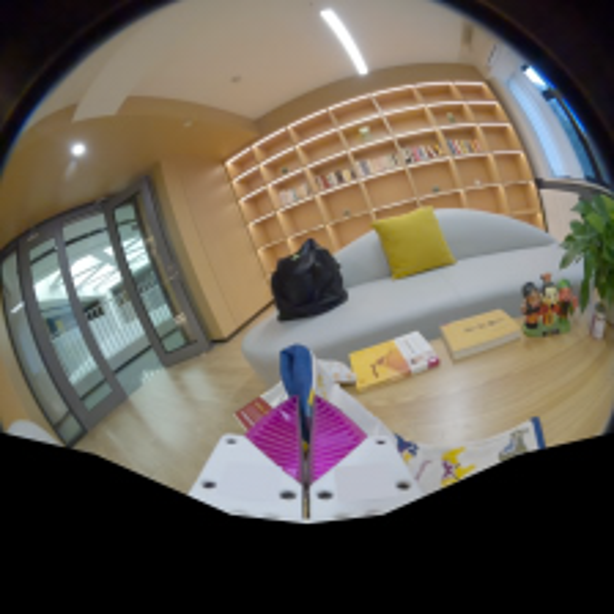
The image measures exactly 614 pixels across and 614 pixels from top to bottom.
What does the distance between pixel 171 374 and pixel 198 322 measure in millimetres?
657

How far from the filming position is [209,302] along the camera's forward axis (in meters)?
2.384

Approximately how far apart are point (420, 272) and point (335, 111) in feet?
7.488

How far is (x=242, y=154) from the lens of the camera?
2.672 metres

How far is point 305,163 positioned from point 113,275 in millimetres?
2918

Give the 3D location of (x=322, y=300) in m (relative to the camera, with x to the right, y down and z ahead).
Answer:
(0.071, -0.030, 1.170)

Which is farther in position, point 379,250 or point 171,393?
point 171,393

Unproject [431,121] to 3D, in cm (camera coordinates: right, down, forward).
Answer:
(139.7, -207.1, 177.2)

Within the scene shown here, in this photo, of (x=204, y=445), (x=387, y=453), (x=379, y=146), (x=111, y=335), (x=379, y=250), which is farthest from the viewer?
(x=111, y=335)

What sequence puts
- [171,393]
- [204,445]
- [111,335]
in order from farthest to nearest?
[111,335], [171,393], [204,445]

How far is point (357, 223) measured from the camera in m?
2.746

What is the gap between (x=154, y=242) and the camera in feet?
6.829

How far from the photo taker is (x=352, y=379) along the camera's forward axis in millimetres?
518

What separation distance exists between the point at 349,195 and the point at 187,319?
7.689ft

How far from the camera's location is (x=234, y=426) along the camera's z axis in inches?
46.76

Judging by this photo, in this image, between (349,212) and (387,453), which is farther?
(349,212)

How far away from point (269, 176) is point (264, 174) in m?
0.085

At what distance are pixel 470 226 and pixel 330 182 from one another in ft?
6.357

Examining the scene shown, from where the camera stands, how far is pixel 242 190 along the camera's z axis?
9.615ft

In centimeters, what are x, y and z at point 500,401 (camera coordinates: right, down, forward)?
(35.0, 17.3, 29.7)

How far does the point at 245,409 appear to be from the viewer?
51.2cm

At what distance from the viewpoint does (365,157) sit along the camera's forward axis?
2407 millimetres

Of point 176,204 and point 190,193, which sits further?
point 190,193
